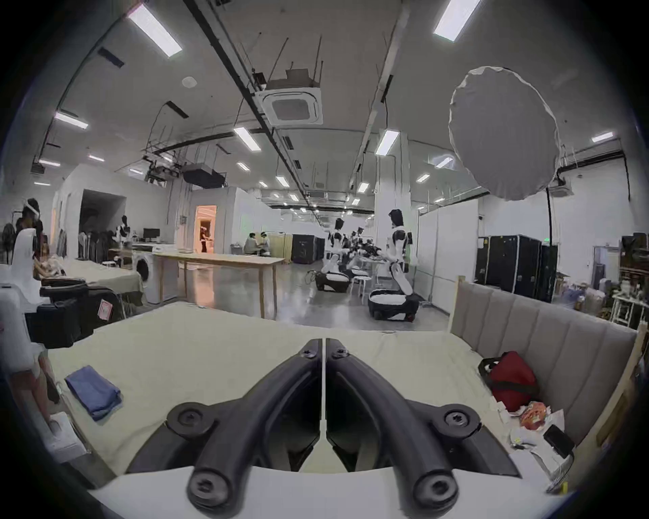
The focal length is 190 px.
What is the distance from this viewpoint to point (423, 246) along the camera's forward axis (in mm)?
3599

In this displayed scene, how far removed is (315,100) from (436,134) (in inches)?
194.07

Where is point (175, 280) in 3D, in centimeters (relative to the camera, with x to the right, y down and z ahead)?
(-236.8, 33.9, 245.2)

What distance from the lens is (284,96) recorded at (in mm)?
2255

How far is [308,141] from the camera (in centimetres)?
644.5

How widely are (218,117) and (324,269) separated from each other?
584.8 centimetres

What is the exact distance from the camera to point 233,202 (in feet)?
21.741

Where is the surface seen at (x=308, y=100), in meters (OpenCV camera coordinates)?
(-0.258, -2.547, 2.374)

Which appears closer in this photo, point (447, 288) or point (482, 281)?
point (447, 288)

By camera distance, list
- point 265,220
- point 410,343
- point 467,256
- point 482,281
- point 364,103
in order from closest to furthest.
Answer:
point 410,343 < point 467,256 < point 482,281 < point 364,103 < point 265,220

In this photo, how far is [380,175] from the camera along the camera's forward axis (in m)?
5.779

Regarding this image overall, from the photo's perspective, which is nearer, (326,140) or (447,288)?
(447,288)

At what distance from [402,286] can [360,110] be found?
5141 millimetres

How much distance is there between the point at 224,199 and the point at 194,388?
25.048ft

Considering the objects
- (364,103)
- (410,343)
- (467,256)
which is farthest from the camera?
(364,103)

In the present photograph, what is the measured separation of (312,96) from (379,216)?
13.908ft

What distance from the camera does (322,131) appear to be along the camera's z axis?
582.0 centimetres

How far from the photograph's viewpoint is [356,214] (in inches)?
317.75

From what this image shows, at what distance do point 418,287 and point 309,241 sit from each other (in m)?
5.102

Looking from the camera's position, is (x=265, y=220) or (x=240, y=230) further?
(x=265, y=220)

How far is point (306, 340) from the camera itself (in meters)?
0.948

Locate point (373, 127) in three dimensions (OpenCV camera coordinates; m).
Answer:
(1.618, -4.398, 5.259)

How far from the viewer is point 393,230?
2508 millimetres
